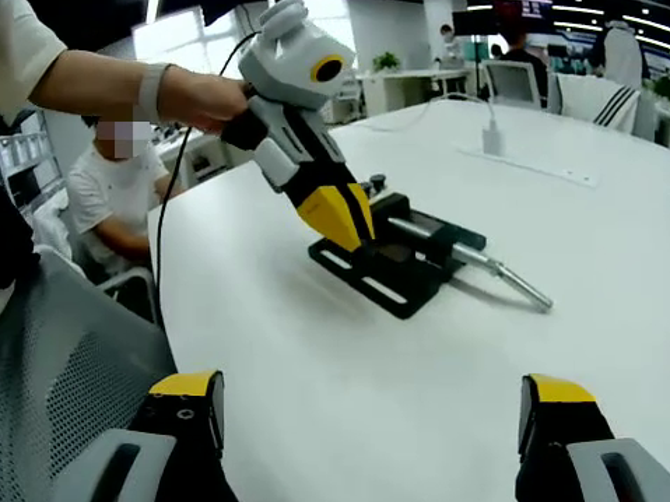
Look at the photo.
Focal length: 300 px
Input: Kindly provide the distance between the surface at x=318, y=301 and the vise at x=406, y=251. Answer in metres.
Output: 0.093 m
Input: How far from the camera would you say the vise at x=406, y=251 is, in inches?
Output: 10.5 in
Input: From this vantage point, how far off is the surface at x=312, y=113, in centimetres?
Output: 24.3 cm
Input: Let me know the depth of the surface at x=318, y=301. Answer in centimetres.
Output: 27.2 cm
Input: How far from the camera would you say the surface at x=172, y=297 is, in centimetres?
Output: 32.1 cm
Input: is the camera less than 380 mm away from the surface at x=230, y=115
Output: yes
